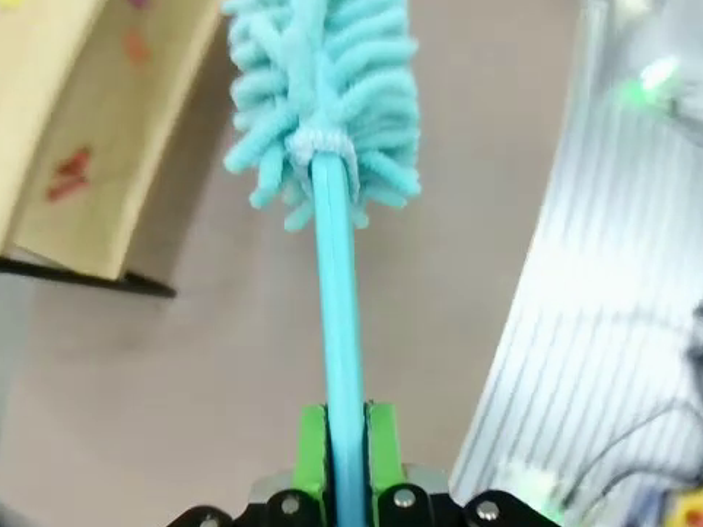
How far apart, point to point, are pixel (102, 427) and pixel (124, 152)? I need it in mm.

Roughly 368 millimeters

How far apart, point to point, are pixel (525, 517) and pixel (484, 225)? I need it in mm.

Roughly 555 millimeters

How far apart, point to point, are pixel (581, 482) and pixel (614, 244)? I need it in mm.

Roughly 366 millimeters

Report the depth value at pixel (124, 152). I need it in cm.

Roughly 49 centimeters

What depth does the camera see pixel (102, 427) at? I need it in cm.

Roughly 62 centimeters

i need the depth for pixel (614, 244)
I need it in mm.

Roughly 761 millimeters

